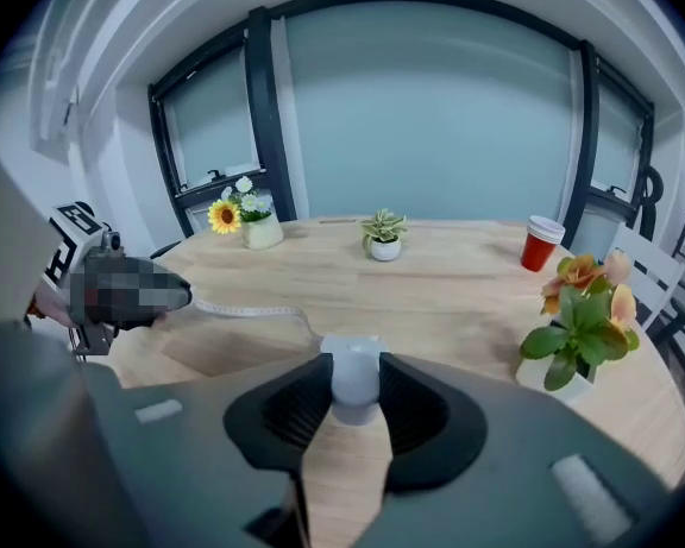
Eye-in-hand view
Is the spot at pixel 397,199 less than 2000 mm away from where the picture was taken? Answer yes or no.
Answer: yes
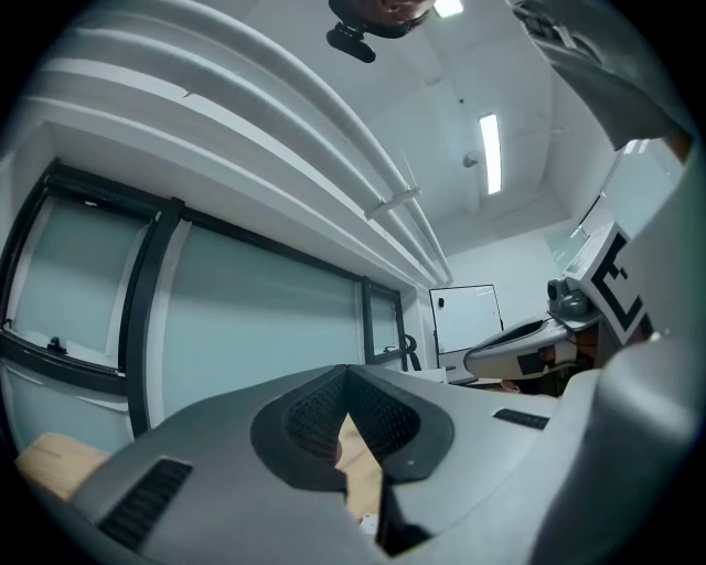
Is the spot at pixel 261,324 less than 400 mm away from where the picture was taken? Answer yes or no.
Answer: no
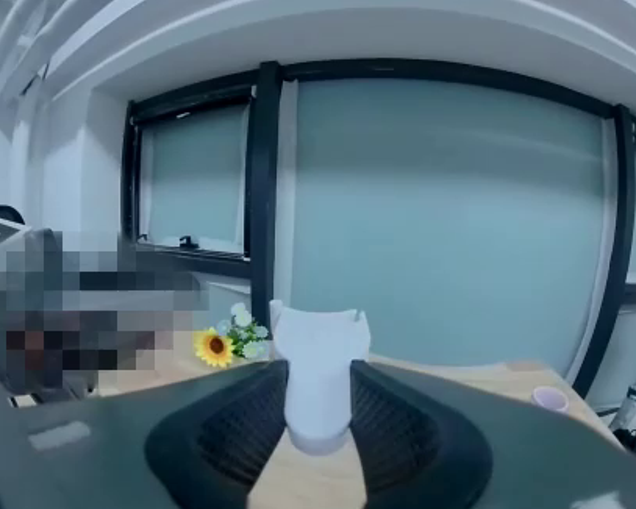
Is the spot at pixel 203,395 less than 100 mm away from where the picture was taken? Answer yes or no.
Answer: yes
